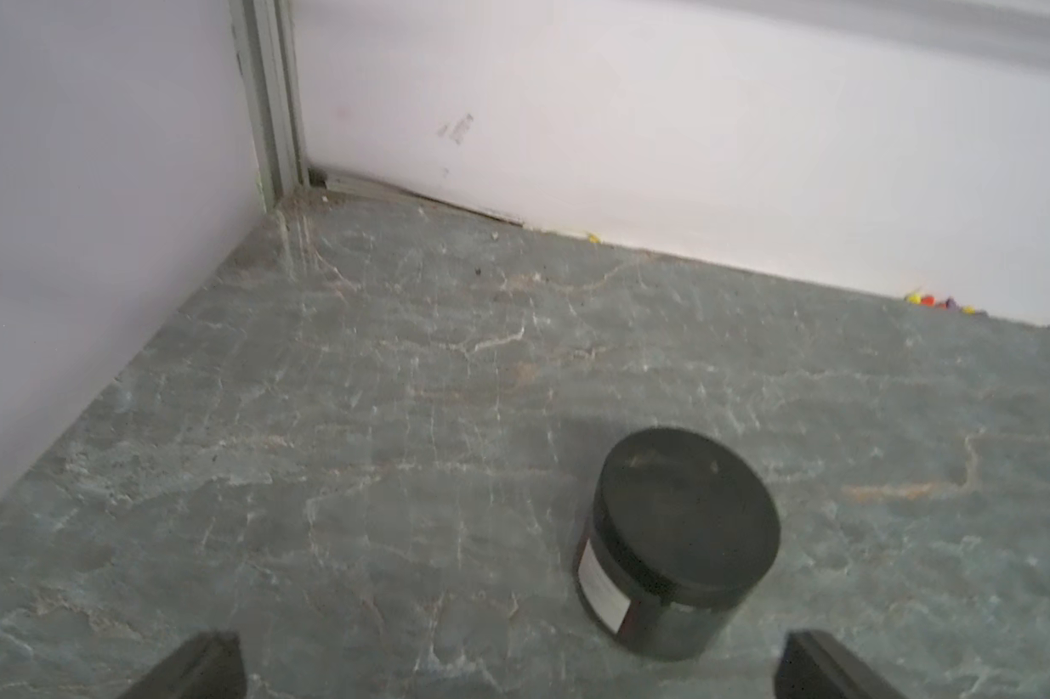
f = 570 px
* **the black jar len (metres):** 0.084
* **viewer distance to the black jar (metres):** 0.208
